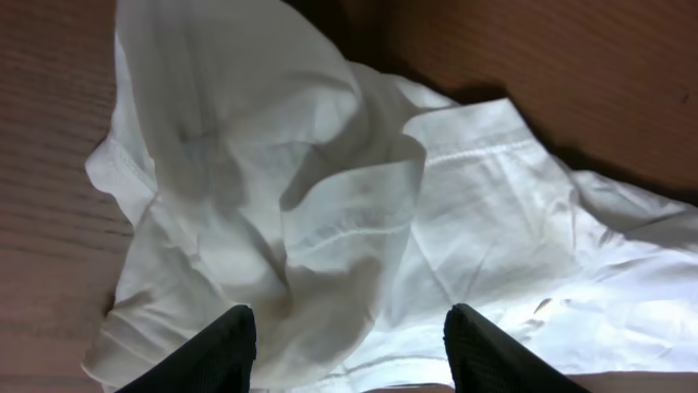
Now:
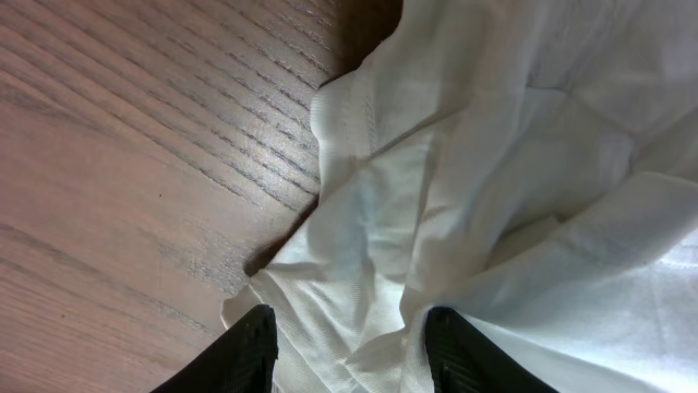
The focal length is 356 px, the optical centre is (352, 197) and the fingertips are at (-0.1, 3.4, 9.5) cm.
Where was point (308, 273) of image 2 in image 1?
[141, 301]
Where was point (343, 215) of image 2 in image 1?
[148, 245]
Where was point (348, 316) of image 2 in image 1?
[186, 320]
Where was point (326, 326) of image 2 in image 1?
[172, 336]
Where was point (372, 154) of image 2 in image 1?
[155, 193]
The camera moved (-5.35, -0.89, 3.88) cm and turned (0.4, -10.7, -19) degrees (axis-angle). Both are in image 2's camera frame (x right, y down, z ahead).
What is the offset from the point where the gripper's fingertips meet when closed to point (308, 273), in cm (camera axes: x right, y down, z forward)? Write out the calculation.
Same point in image 1: (141, 301)
Lens distortion: small
Without the rotation = (141, 301) rotated by (-0.4, 10.7, 19) degrees = (202, 237)
Parallax in x = 202 − 308 = -106 px
Pixels from centre = 202 − 352 = -150 px
Depth = (focal length × move right − pixels from centre × move ahead) / parallax = (356 × (-5.35) − (-150) × 3.88) / (-106) = (-1904.6 − (-582)) / (-106) = -1322.6 / (-106) = 12.5 cm
Right of the camera = (x − centre x) × depth / focal length = (308 − 352) × 12.5 / 356 = -1.5 cm
Down from the camera = (y − centre y) × depth / focal length = (273 − 197) × 12.5 / 356 = 2.7 cm
From the fingertips = (right, down, depth) − fingertips = (-1.5, 2.7, 12.5) − (-0.1, 3.4, 9.5) = (-1.4, -0.7, 3.0) cm
Between the fingers? no
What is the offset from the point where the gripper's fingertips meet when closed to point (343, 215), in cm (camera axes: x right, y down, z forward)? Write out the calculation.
Same point in image 1: (148, 245)
Lens distortion: small
Without the rotation = (148, 245) rotated by (-0.4, 10.7, 19) degrees = (223, 190)
Parallax in x = 223 − 343 = -120 px
Pixels from centre = 223 − 352 = -129 px
Depth = (focal length × move right − pixels from centre × move ahead) / parallax = (356 × (-5.35) − (-129) × 3.88) / (-120) = (-1904.6 − (-500.52)) / (-120) = -1404.08 / (-120) = 11.7 cm
Right of the camera = (x − centre x) × depth / focal length = (343 − 352) × 11.7 / 356 = -0.3 cm
Down from the camera = (y − centre y) × depth / focal length = (215 − 197) × 11.7 / 356 = 0.6 cm
From the fingertips = (right, down, depth) − fingertips = (-0.3, 0.6, 11.7) − (-0.1, 3.4, 9.5) = (-0.2, -2.8, 2.2) cm
Between the fingers? no
